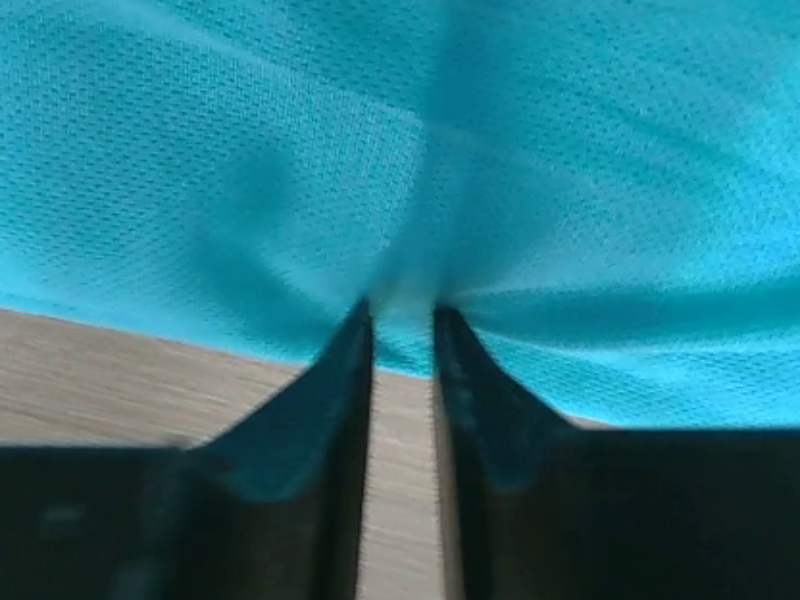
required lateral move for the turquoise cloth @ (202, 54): left
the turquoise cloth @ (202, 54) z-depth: 5 inches
